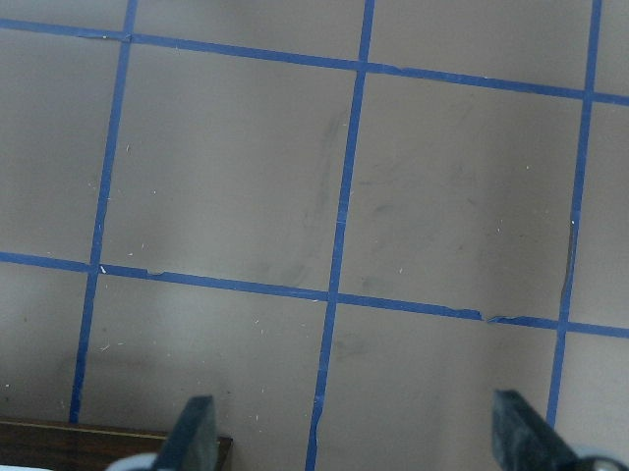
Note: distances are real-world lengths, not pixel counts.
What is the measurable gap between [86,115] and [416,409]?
447mm

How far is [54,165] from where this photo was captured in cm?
45.9

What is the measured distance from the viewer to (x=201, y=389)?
0.460m

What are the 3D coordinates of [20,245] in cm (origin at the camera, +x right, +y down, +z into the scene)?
(-29.8, 0.9, 45.9)

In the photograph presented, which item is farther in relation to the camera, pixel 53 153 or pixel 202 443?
pixel 53 153

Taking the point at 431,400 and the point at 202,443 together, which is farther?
the point at 431,400

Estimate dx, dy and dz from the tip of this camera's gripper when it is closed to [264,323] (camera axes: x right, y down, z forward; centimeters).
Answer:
(-6.3, 2.9, 30.1)

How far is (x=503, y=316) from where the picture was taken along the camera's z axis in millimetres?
464

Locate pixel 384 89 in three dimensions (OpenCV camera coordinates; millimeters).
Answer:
(70, -150, 463)

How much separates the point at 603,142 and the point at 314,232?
1.014 ft

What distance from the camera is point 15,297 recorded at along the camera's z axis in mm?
458

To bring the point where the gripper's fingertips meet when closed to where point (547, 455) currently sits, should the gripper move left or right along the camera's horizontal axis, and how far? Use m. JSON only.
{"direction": "right", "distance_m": 0.044}

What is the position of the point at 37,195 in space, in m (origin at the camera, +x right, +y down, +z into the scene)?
(-0.280, -0.042, 0.459)

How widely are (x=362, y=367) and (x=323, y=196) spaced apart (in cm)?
17.7

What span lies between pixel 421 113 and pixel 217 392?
0.350 m

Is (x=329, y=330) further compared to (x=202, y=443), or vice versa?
(x=329, y=330)

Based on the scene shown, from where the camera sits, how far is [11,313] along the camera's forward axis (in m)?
0.458

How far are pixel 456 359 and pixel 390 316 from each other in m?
0.080

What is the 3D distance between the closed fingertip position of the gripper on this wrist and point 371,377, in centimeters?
31.6

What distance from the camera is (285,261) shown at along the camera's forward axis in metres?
0.462

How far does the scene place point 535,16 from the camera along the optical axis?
46.4cm

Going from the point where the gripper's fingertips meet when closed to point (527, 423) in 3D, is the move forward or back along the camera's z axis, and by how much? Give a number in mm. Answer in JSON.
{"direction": "back", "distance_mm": 38}

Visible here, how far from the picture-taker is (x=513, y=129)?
46.4cm

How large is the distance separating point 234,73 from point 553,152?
33.5 cm

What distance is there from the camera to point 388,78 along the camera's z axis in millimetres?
463
